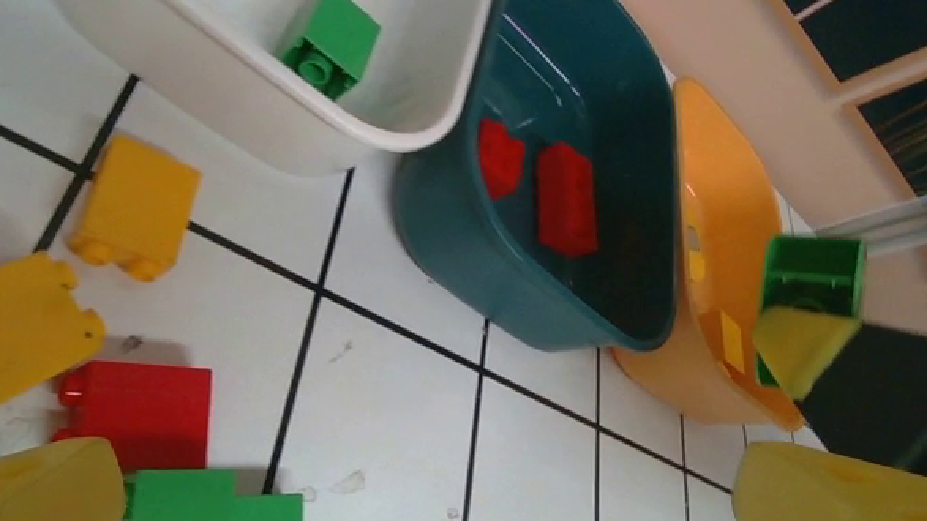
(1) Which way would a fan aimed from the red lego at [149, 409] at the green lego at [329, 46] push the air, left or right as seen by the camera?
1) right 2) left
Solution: 1
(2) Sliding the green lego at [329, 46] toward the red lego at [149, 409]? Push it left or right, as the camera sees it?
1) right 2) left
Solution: 2
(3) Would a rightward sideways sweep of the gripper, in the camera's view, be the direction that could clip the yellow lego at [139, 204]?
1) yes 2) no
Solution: 2
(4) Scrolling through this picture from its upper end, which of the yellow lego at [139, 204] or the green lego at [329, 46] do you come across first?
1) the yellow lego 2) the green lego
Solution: 2
